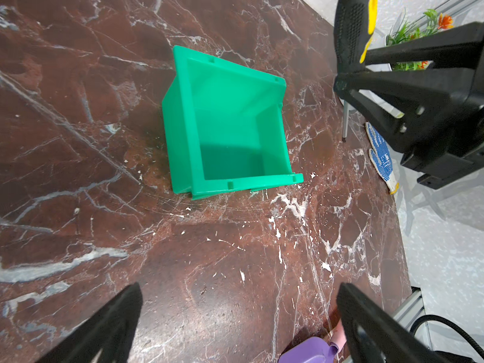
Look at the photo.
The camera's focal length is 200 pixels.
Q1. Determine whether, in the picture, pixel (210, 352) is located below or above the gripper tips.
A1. below

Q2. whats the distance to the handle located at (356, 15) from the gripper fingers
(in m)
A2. 0.165 m

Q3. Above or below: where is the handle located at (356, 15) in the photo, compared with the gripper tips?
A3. above

